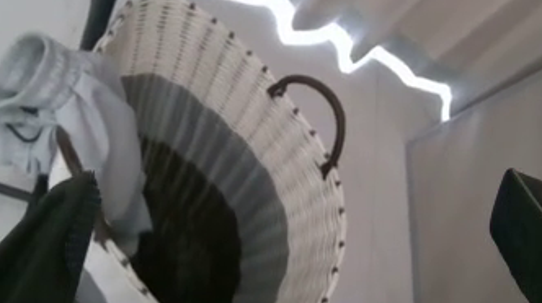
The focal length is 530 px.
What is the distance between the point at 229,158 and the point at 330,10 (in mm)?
718

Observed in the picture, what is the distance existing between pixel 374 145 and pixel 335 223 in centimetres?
81.4

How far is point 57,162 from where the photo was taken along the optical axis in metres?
0.58

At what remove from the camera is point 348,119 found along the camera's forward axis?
1.47m

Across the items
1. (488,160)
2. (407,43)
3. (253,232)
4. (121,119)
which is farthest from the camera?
(407,43)

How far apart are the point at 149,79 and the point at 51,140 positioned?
0.986ft

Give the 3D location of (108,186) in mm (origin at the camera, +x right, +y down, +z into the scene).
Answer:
(-190, 41, 609)

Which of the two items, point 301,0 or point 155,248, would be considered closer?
point 155,248

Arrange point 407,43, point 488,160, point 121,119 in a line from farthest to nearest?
point 407,43 → point 488,160 → point 121,119

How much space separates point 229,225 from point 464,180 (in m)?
0.69

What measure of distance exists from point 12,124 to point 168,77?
12.64 inches

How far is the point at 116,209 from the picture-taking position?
26.19 inches

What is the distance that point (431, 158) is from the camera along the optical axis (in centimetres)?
145.6

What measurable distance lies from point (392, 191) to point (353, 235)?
0.21 metres

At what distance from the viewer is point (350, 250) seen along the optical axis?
1.27 metres

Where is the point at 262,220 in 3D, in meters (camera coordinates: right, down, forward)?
(-0.014, 0.116, 0.868)

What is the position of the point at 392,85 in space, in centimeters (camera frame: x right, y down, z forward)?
(36.9, -19.7, 162.0)

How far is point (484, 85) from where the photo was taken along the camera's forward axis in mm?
1561

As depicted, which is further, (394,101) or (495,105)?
(394,101)

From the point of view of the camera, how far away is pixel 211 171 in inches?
37.18

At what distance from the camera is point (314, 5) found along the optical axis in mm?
1425

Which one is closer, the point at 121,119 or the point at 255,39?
the point at 121,119

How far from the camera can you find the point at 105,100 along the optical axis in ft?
1.83
